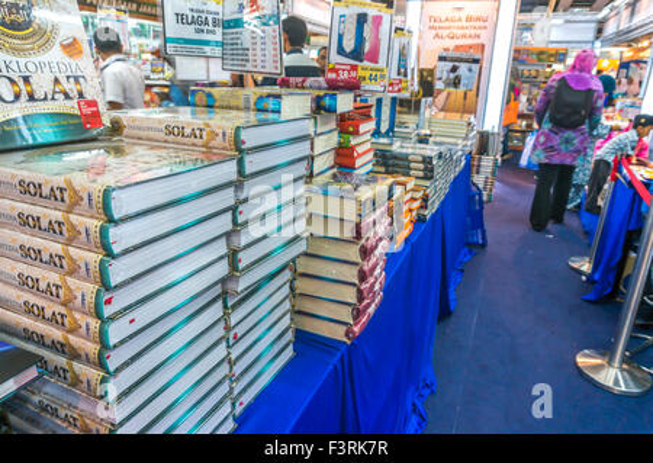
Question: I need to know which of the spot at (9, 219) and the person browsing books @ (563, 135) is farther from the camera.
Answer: person browsing books @ (563, 135)

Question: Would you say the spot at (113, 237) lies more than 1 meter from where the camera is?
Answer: no

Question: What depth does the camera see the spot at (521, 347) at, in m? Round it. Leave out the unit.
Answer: 2.55

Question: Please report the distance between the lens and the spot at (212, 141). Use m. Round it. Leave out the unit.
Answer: 0.91

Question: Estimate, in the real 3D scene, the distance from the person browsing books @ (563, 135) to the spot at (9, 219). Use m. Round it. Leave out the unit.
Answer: 4.00

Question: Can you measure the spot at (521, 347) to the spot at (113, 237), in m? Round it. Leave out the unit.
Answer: 2.30

